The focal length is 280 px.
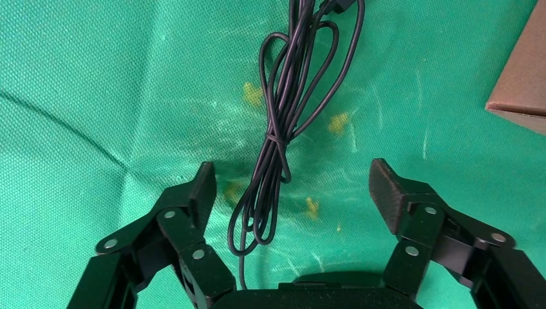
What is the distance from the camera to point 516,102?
176 millimetres

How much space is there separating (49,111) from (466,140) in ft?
0.86

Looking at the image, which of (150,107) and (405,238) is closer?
(405,238)

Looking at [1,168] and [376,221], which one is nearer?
[1,168]

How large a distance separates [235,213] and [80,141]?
0.301ft

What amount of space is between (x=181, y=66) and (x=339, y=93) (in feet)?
0.30

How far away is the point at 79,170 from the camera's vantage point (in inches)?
5.97

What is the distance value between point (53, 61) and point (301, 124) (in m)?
0.13

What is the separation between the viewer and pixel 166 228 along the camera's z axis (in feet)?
0.32

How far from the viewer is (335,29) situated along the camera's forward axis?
0.15 metres

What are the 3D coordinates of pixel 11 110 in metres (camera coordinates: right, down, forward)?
(-0.129, -0.023, 0.137)

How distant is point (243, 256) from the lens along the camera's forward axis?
0.18 metres

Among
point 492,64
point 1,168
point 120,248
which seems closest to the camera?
point 120,248

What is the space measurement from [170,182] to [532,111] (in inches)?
8.63

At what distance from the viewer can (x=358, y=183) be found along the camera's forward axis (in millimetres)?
194

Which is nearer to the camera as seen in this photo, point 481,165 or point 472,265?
point 472,265

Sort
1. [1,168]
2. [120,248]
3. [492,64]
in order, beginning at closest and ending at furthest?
1. [120,248]
2. [1,168]
3. [492,64]

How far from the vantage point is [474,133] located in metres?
0.20

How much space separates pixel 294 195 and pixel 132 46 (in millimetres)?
125

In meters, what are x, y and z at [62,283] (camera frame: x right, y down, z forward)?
(-0.129, 0.077, 0.169)

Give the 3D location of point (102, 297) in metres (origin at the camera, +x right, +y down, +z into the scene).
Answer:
(-0.045, 0.037, 0.073)

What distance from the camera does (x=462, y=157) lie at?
20.7cm

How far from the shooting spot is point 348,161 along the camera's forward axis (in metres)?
0.19
